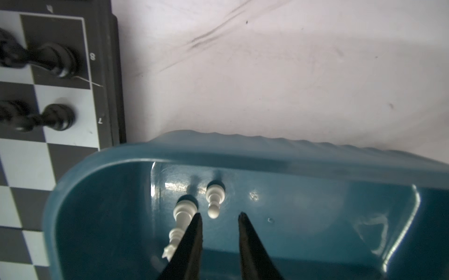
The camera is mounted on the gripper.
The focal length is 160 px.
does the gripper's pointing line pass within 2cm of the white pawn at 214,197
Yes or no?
yes
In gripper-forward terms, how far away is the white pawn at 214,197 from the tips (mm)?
26mm.
